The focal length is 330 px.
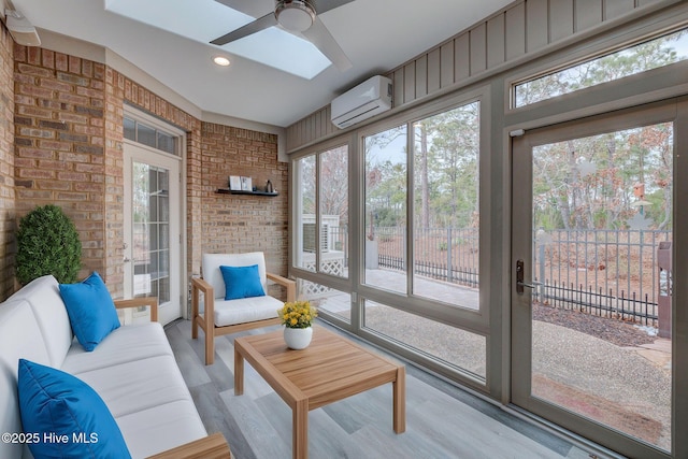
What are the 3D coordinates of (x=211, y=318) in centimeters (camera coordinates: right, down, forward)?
(-118, 79, 294)

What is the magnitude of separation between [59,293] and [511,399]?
2.96 metres

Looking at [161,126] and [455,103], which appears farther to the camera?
[161,126]

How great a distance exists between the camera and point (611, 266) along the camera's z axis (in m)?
1.83

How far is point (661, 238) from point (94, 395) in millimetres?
2494

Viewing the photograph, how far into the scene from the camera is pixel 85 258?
2652 mm

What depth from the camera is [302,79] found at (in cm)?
313

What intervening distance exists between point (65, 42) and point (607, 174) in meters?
3.84

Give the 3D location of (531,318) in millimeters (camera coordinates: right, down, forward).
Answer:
(1201, 571, 2113)

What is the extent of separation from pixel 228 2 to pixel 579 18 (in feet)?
6.03

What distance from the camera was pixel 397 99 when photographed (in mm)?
2914

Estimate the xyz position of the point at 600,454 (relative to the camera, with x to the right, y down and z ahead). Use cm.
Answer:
(136, 119, 176)

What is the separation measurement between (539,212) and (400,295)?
54.0 inches

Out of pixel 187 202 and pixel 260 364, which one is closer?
pixel 260 364

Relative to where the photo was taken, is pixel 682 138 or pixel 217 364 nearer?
pixel 682 138

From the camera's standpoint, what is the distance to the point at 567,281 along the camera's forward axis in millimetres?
2016

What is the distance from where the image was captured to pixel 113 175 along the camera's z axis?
2.80 meters

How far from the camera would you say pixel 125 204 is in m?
3.18

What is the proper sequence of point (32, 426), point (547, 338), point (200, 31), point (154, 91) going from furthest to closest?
1. point (154, 91)
2. point (200, 31)
3. point (547, 338)
4. point (32, 426)

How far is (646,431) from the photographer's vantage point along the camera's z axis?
1.69 metres

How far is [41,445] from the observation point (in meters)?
0.85

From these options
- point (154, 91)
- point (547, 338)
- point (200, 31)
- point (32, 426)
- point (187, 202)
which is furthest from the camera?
point (187, 202)

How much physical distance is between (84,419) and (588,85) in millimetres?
2619
